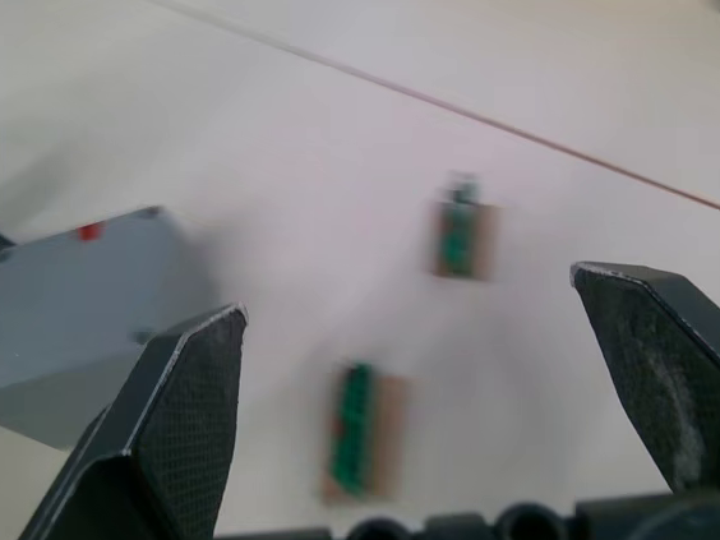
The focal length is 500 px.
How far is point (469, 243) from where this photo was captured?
236 millimetres

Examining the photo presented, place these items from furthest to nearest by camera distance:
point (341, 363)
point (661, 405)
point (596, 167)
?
point (596, 167), point (341, 363), point (661, 405)

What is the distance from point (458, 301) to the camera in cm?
21.8

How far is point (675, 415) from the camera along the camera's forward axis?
69 mm

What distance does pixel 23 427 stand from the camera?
0.18 m

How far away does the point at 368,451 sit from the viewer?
0.566 ft

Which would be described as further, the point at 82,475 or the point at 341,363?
the point at 341,363

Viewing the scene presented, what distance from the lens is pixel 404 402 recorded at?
194 millimetres

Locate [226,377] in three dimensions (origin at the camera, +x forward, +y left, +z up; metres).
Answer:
(0.093, 0.025, -0.020)

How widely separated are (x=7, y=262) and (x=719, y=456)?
0.742 feet

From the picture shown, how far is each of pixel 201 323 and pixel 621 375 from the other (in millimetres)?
73

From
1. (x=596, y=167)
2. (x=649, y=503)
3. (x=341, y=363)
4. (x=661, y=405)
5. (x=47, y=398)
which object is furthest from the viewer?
(x=596, y=167)

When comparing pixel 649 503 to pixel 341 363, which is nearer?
pixel 649 503

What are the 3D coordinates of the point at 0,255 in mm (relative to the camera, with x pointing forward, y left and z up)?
(196, 140, 5)

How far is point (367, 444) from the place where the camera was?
0.17 meters

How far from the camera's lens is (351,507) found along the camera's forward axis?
17.3 cm

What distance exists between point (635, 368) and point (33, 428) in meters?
0.19

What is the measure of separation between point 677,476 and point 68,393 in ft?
0.58

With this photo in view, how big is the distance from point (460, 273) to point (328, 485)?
0.346 ft

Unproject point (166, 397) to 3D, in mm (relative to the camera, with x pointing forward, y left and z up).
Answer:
(68, 26, -17)

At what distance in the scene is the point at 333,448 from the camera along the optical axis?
0.18 meters

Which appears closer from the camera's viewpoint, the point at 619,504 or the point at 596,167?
the point at 619,504

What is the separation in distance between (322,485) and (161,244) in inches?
4.24
